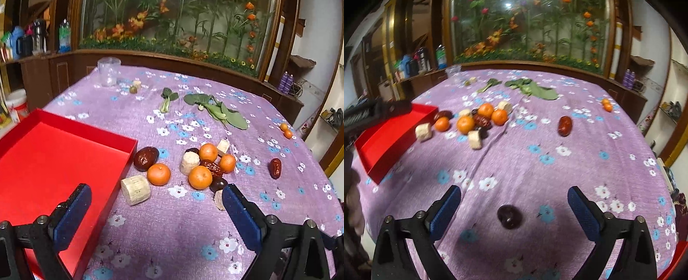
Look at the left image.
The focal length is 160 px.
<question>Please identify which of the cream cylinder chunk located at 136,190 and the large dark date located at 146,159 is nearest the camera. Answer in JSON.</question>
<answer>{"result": "cream cylinder chunk"}</answer>
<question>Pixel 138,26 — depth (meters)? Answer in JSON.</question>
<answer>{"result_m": 1.061}</answer>
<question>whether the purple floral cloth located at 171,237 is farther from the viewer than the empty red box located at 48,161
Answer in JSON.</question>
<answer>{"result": false}</answer>
